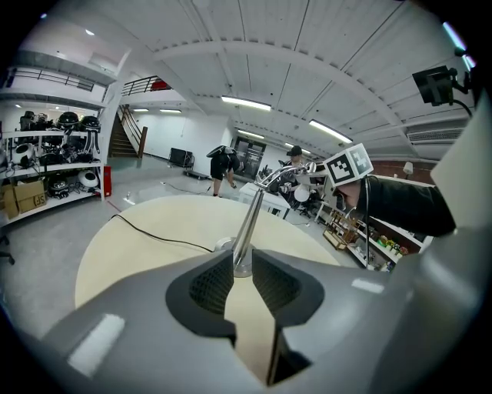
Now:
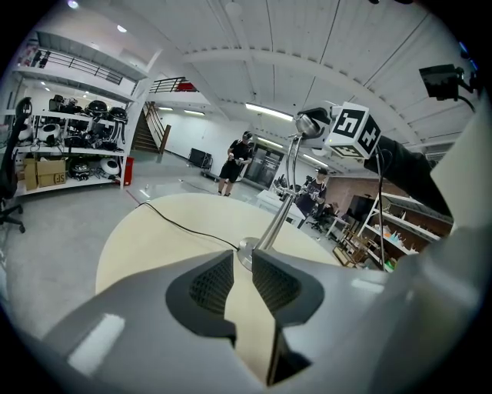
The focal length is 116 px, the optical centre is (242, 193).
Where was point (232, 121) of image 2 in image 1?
[210, 116]
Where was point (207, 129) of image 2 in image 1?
[186, 127]
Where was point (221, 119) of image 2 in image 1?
[199, 115]
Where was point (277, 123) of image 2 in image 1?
[256, 114]
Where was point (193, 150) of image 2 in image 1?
[173, 150]
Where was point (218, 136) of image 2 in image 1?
[197, 133]
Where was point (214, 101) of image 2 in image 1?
[189, 98]
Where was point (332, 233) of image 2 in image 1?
[320, 217]
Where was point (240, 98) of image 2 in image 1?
[215, 91]
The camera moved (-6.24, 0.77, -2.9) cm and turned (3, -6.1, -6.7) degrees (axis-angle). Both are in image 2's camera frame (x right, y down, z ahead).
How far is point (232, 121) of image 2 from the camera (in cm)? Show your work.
In image 1: (210, 116)
Lens distortion: too large to triangulate
Estimated depth ≈ 461.5 cm
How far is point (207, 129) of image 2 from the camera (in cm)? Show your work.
In image 1: (186, 127)
Lens distortion: too large to triangulate
Estimated depth ≈ 479.4 cm
